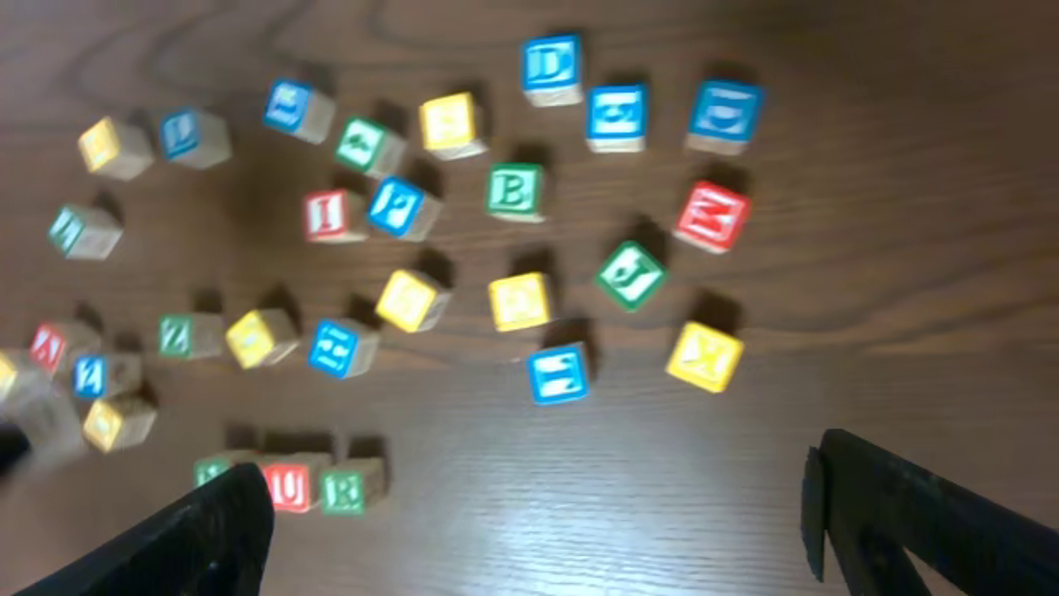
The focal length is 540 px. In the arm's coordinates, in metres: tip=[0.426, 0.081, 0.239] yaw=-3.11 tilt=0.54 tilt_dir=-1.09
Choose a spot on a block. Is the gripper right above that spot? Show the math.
Block: at (707, 350)
Spot straight below the gripper: (626, 372)
Gap right in the picture: about 0.046 m
Gap up in the picture: about 0.016 m
Picture right, in the arm's axes = (cos(yaw), sin(yaw)) = (cos(-3.11), sin(-3.11)) = (-1.000, -0.032)
Picture up, in the arm's axes = (-sin(yaw), cos(yaw)) = (0.032, -1.000)
Move = gap right * picture right + gap up * picture up = 0.046 * (-1.000, -0.032) + 0.016 * (0.032, -1.000) = (-0.045, -0.017) m
New position = tip + move = (0.426, 0.081) + (-0.045, -0.017) = (0.381, 0.064) m
Length of the move = sqrt((-0.045)^2 + (-0.017)^2) = 0.048 m
Lined up (within 0.02 m)? 0.048 >= 0.02, so no
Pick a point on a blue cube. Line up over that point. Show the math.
Blue cube: at (556, 365)
Spot straight below the gripper: (626, 372)
Gap right in the picture: about -0.038 m
Gap up in the picture: about 0.005 m
Picture right, in the arm's axes = (cos(yaw), sin(yaw)) = (cos(-3.11), sin(-3.11)) = (-1.000, -0.032)
Picture up, in the arm's axes = (-sin(yaw), cos(yaw)) = (0.032, -1.000)
Move = gap right * picture right + gap up * picture up = -0.038 * (-1.000, -0.032) + 0.005 * (0.032, -1.000) = (0.038, -0.004) m
New position = tip + move = (0.426, 0.081) + (0.038, -0.004) = (0.464, 0.077) m
Length of the move = sqrt(0.038^2 + (-0.004)^2) = 0.038 m
Lined up before moving (within 0.02 m)? 0.038 >= 0.02, so no
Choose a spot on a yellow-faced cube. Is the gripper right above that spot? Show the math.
Yellow-faced cube: at (520, 305)
Spot straight below the gripper: (626, 372)
Gap right in the picture: about -0.060 m
Gap up in the picture: about 0.040 m
Picture right, in the arm's axes = (cos(yaw), sin(yaw)) = (cos(-3.11), sin(-3.11)) = (-1.000, -0.032)
Picture up, in the arm's axes = (-sin(yaw), cos(yaw)) = (0.032, -1.000)
Move = gap right * picture right + gap up * picture up = -0.060 * (-1.000, -0.032) + 0.040 * (0.032, -1.000) = (0.061, -0.038) m
New position = tip + move = (0.426, 0.081) + (0.061, -0.038) = (0.487, 0.043) m
Length of the move = sqrt(0.061^2 + (-0.038)^2) = 0.072 m
Lined up (within 0.02 m)? 0.072 >= 0.02, so no
